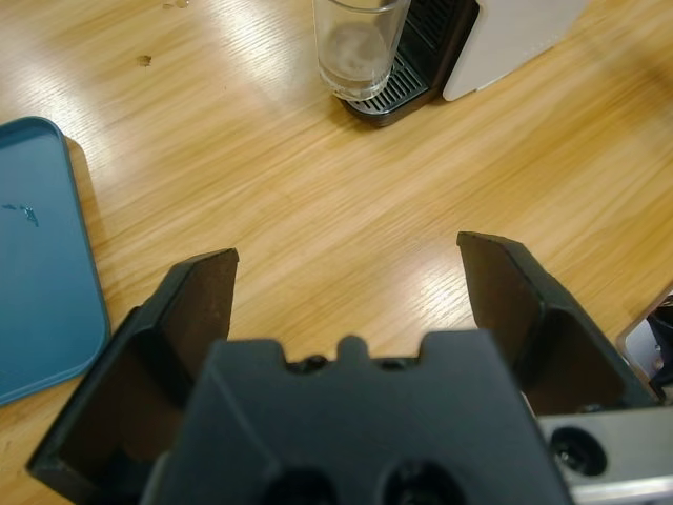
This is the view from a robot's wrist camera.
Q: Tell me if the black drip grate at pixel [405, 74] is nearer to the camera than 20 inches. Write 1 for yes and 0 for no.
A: 1
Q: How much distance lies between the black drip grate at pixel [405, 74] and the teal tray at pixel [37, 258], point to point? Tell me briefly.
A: Around 14.1 inches.
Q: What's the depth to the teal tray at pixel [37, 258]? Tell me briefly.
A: 10.0 inches from the camera.
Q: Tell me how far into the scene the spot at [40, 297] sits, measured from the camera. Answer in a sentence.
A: The camera is 9.7 inches from the spot at [40, 297].
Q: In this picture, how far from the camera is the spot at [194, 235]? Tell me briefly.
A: Roughly 10.6 inches from the viewpoint.
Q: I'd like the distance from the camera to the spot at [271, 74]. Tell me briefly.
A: 12.3 inches, roughly.
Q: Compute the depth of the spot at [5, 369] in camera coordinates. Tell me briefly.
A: Close to 9.2 inches.
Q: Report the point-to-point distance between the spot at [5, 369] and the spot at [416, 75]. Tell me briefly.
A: Best guess: 16.8 inches.
